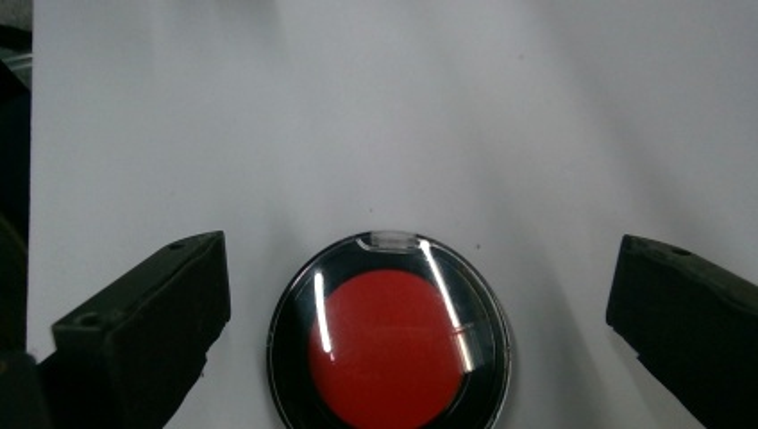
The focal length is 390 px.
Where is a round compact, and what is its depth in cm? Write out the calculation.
Location: (390, 342)
Edges: (270, 330), (506, 330)
Size in pixels = 506 − 270 = 236 px
True size ≈ 6.0 cm
Depth = focal length × true size ÷ size in pixels = 390 × 6.0 ÷ 236 = 9.9 cm
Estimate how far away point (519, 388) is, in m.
0.10
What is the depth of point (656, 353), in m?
0.08
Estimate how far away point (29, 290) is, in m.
0.11
